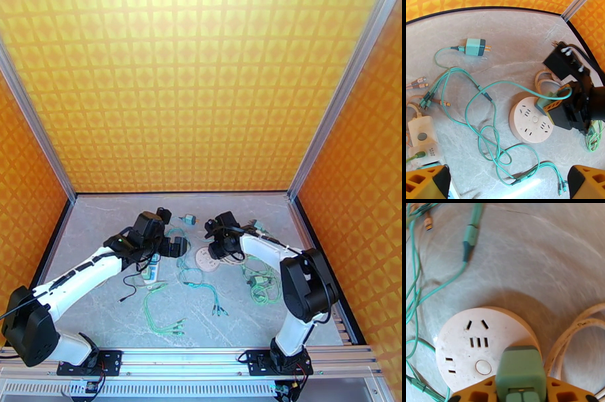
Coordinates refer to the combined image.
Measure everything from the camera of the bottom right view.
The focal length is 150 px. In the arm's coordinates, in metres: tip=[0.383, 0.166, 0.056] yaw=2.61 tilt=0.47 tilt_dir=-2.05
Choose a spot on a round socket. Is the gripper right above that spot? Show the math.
Round socket: at (470, 337)
Where the gripper would land: (526, 354)
Offset right in the picture ≈ -0.045 m
Offset up in the picture ≈ 0.023 m
Picture right, in the arm's axes = (cos(yaw), sin(yaw)) = (cos(2.61), sin(2.61)) = (-0.862, 0.507)
Picture up, in the arm's axes = (-sin(yaw), cos(yaw)) = (-0.507, -0.862)
Move = offset right × picture right + offset up × picture up = -0.045 × (-0.862, 0.507) + 0.023 × (-0.507, -0.862) = (0.027, -0.043) m
New position = tip + move = (0.383, 0.166) + (0.027, -0.043) = (0.410, 0.123) m
Distance to move = √(0.027² + (-0.043)²) = 0.051 m
Lined up (within 0.02 m)? 0.051 ≥ 0.02, so no
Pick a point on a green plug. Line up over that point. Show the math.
Green plug: at (519, 368)
Where the gripper would land: (526, 354)
Offset right in the picture ≈ -0.003 m
Offset up in the picture ≈ 0.017 m, ignoring height (the point only appears below the landing spot because of the viewpoint)
Picture right, in the arm's axes = (cos(yaw), sin(yaw)) = (cos(2.61), sin(2.61)) = (-0.862, 0.507)
Picture up, in the arm's axes = (-sin(yaw), cos(yaw)) = (-0.507, -0.862)
Move = offset right × picture right + offset up × picture up = -0.003 × (-0.862, 0.507) + 0.017 × (-0.507, -0.862) = (-0.006, -0.016) m
New position = tip + move = (0.383, 0.166) + (-0.006, -0.016) = (0.377, 0.150) m
Distance to move = √((-0.006)² + (-0.016)²) = 0.017 m
Lined up to begin with (within 0.02 m)? 0.017 < 0.02, so yes
